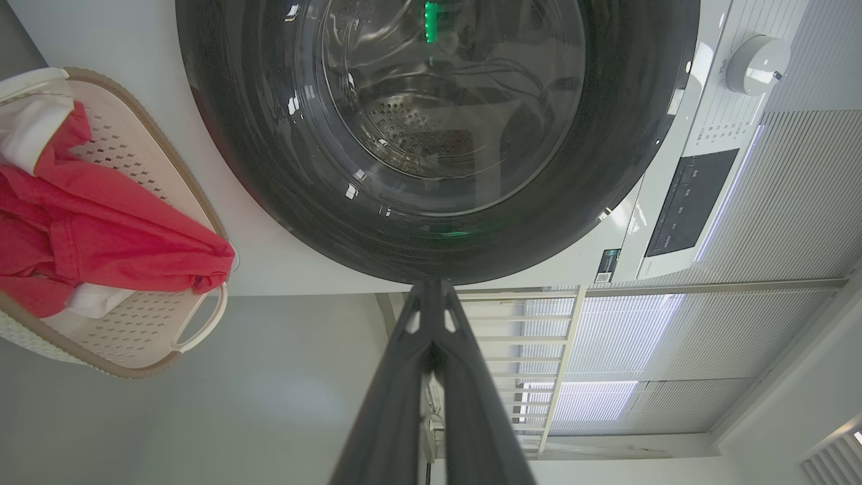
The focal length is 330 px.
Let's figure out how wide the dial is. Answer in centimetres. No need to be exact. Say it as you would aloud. Five centimetres.
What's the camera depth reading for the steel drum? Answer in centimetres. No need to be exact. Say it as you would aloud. Forty centimetres.
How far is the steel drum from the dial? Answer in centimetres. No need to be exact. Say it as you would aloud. Thirty-five centimetres.
